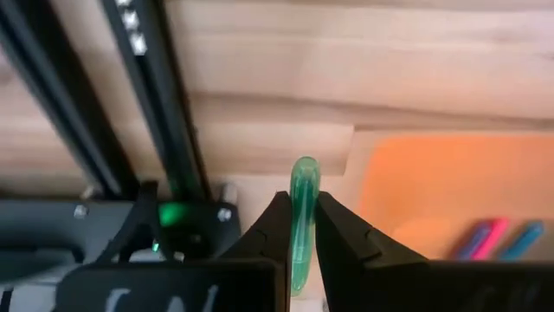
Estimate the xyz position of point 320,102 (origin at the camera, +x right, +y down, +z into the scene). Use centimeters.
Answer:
(2.4, -3.3, 16.5)

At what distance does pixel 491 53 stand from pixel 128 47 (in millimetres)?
180

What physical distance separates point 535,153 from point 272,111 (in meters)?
0.179

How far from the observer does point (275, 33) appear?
0.139 m

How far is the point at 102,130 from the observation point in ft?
0.563

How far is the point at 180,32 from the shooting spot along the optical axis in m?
0.139

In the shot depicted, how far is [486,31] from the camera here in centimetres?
13.6

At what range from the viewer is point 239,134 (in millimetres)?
182

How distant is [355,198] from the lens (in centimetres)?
22.1

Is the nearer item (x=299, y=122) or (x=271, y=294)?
(x=271, y=294)

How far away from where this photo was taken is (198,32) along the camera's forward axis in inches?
5.48

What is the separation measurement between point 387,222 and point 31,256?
0.300 meters

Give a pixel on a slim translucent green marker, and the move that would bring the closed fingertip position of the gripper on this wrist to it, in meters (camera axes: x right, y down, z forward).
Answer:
(303, 208), offset (-0.001, 0.000, -0.004)

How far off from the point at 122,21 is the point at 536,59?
20.4cm

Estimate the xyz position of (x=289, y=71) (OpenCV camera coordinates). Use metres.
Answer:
(0.006, -0.047, 0.152)

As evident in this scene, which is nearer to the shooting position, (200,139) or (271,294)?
(271,294)

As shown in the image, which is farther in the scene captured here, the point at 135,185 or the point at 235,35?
the point at 135,185

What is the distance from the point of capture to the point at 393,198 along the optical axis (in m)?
0.220
